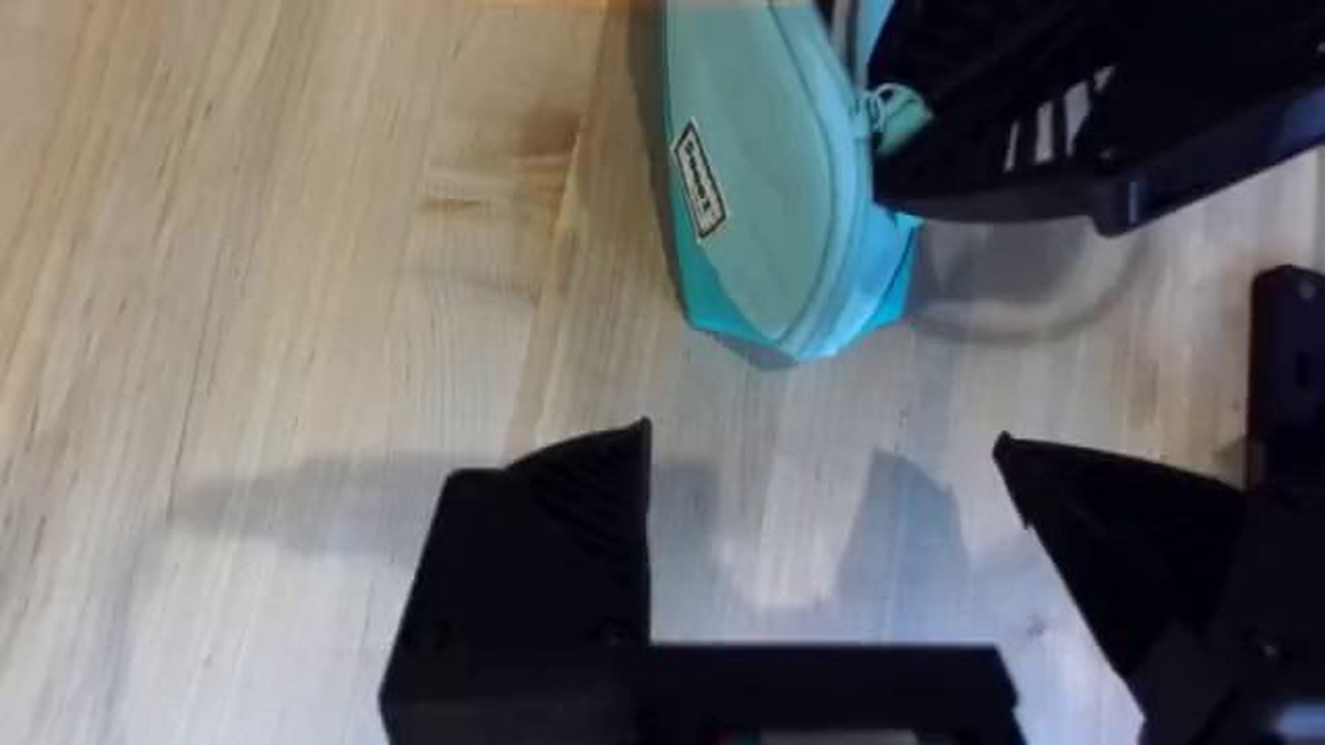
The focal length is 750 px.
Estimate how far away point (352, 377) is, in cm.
24.5
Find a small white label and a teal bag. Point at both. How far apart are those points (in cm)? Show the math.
Small white label: at (700, 189), depth ≈ 23.8 cm
Teal bag: at (793, 251), depth ≈ 21.1 cm
Gap across the image ≈ 3.4 cm
Depth gap = 23.8 − 21.1 = 2.7 cm
Total distance = √(gap across the image² + depth gap²) = √(3.4² + 2.7²) = 4.3 cm
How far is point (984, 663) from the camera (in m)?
0.099
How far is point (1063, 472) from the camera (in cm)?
17.6
